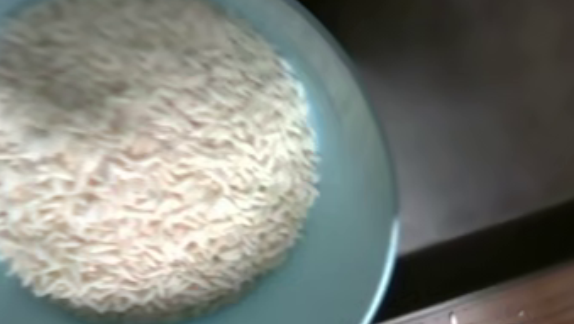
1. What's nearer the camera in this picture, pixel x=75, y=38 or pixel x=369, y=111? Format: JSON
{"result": "pixel x=369, y=111"}
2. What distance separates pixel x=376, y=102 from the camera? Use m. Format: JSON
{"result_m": 0.154}
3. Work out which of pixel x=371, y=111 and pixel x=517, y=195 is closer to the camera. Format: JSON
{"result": "pixel x=371, y=111"}
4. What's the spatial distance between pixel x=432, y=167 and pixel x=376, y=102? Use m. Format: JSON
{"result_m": 0.027}
